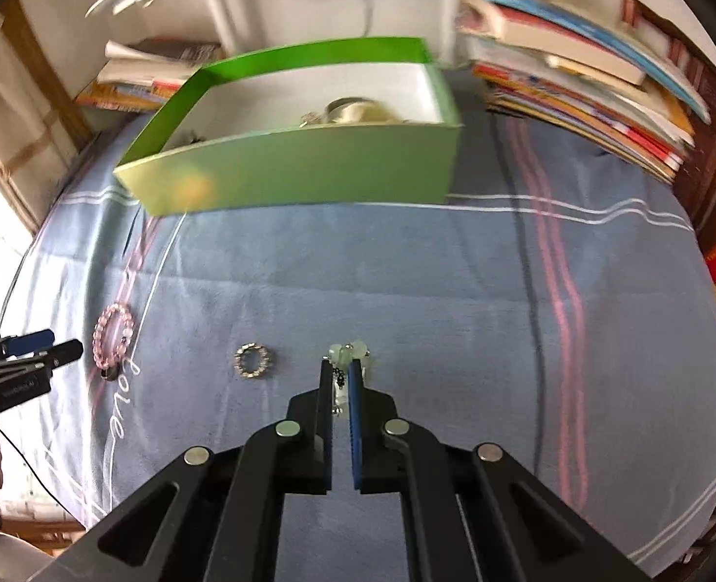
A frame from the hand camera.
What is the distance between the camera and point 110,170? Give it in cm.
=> 30.5 cm
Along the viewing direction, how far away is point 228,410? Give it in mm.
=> 162 mm
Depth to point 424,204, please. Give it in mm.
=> 217 mm
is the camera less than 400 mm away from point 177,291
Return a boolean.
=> true
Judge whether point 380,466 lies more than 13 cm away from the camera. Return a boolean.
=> false
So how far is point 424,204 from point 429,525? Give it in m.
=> 0.208 m
